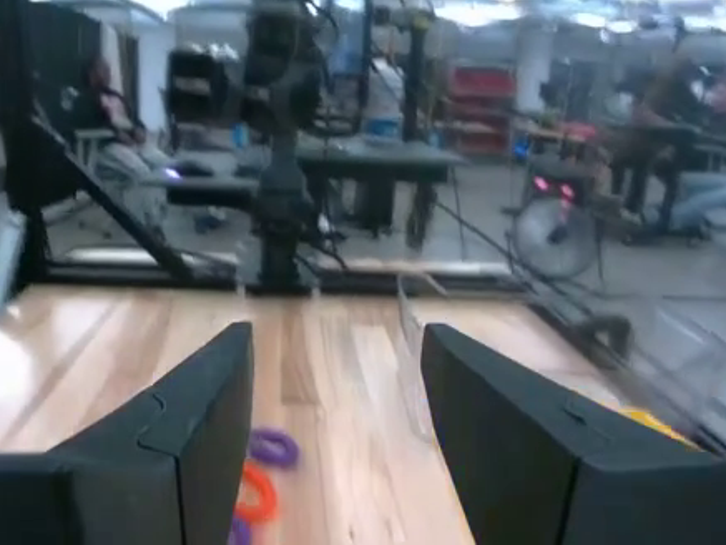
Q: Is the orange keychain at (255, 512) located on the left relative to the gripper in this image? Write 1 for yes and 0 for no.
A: 1
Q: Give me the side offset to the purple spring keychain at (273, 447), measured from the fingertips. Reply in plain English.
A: Relative to the jaws, the side-to-side position of the purple spring keychain at (273, 447) is 2.2 cm left.
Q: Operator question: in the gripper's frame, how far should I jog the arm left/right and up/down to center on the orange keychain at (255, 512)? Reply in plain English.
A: In the gripper frame, pointing the fingers straight at the orange keychain at (255, 512) calls for a shift of 3.3 cm left and 24.9 cm down.
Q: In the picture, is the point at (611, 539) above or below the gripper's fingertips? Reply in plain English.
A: The point at (611, 539) appears below the gripper's fingertips in the picture.
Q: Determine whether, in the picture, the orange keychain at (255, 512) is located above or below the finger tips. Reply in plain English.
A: In the picture, the orange keychain at (255, 512) is below the finger tips.
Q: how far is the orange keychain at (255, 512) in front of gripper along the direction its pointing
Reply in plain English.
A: The orange keychain at (255, 512) lies ahead of the gripper tips, along the gripper axis, by 19.3 cm.
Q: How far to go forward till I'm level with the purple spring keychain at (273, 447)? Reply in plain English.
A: Looking down the gripper's axis, the fingertips are behind the purple spring keychain at (273, 447) by 26.4 cm.
